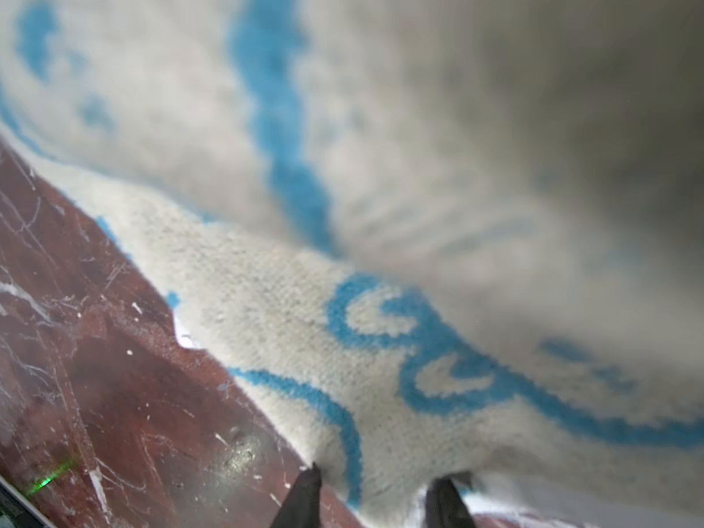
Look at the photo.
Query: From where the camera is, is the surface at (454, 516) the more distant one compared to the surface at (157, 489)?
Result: no
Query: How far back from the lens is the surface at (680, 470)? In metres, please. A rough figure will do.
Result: 0.07 m, roughly.
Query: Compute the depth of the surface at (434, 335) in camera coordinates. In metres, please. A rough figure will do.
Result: About 0.08 m from the camera.
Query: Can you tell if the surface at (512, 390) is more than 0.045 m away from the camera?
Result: yes
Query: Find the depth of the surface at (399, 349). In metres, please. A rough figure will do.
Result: The depth is 0.08 m.
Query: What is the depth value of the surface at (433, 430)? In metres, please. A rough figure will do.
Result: It's about 0.09 m away.
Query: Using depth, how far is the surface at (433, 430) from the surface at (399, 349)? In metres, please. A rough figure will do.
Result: Around 0.02 m, point to point.
